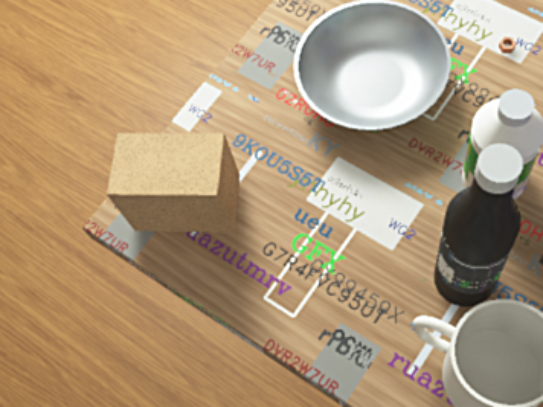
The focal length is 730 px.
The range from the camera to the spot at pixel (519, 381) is 64.5 cm.
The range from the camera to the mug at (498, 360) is 65.6 cm.
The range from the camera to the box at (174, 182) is 69.0 cm.
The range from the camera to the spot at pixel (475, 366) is 65.7 cm.
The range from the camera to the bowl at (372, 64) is 81.5 cm.
